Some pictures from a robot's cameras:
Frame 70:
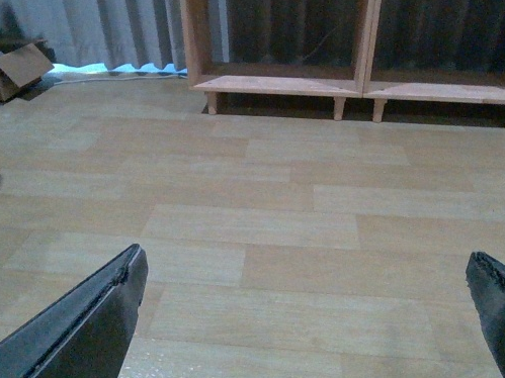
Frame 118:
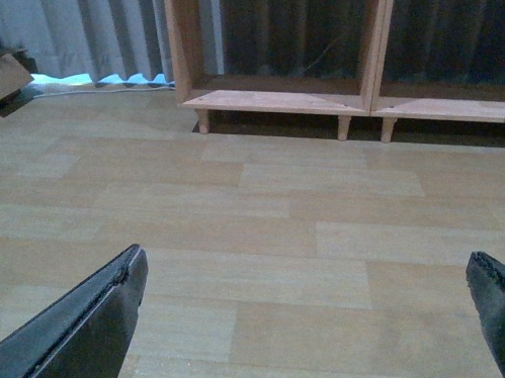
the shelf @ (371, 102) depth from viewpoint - 50.7 in
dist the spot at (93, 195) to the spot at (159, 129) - 16.0 in
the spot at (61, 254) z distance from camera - 34.1 in
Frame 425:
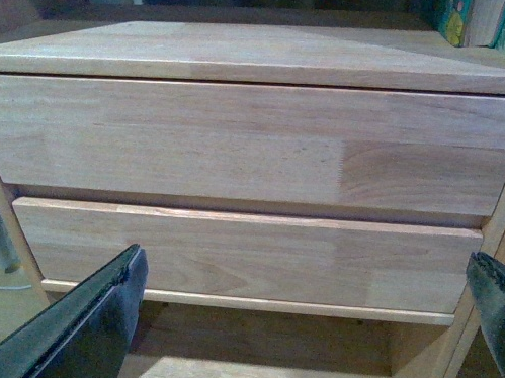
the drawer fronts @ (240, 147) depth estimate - 16.0 in
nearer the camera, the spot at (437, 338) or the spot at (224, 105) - the spot at (224, 105)
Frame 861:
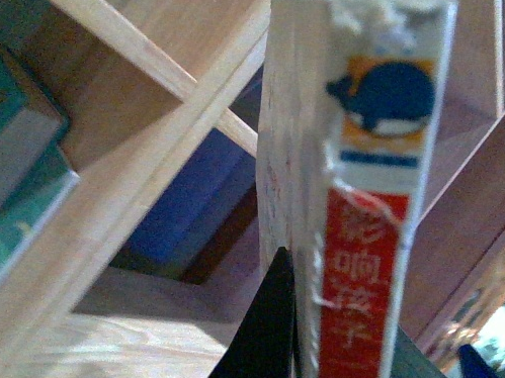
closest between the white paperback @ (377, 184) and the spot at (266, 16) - the white paperback @ (377, 184)
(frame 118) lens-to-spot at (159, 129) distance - 54.0 in
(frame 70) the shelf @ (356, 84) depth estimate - 55.7 in
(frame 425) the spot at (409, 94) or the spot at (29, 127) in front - the spot at (409, 94)
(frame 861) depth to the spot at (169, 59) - 10.0 in
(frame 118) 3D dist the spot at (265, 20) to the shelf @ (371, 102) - 21.4 in
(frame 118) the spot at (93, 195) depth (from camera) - 40.9 in
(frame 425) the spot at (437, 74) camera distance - 13.5 in
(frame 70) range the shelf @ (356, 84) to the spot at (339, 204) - 23.8 in
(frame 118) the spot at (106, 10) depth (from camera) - 63.3 in
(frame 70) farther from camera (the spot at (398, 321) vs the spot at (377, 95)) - the spot at (377, 95)
